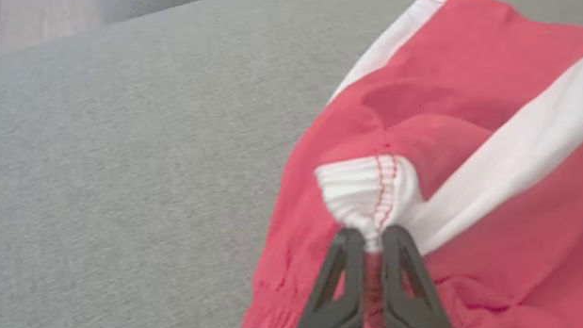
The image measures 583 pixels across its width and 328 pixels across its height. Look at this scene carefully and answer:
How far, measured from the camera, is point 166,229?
0.843ft

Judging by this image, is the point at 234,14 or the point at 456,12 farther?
the point at 234,14

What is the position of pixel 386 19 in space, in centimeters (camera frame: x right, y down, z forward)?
(7.5, -11.3, 36.3)

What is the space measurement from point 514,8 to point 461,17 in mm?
63

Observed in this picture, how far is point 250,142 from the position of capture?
289 millimetres

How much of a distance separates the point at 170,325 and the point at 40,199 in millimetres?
121

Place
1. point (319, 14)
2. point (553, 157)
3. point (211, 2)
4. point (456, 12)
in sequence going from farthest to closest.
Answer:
point (211, 2)
point (319, 14)
point (456, 12)
point (553, 157)

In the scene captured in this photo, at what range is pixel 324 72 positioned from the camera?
1.064ft

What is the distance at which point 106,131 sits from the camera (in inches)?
12.51

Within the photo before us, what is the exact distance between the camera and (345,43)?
0.34 metres

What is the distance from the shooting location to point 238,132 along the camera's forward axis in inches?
11.69

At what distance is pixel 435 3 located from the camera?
0.34 m

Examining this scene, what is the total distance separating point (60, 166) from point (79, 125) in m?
0.04

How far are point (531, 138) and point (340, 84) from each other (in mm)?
204

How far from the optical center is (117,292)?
0.781 feet

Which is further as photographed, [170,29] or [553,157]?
[170,29]

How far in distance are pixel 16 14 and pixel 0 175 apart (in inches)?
41.67

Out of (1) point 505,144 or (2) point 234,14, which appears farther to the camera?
(2) point 234,14

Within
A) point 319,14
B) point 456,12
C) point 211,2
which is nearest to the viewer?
point 456,12

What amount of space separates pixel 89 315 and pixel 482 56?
27.3 centimetres

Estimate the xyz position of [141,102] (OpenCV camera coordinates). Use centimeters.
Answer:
(-9.8, -4.0, 33.2)

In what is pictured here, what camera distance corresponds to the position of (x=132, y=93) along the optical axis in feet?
1.12

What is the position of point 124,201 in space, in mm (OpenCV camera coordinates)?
(-91, 22, 275)
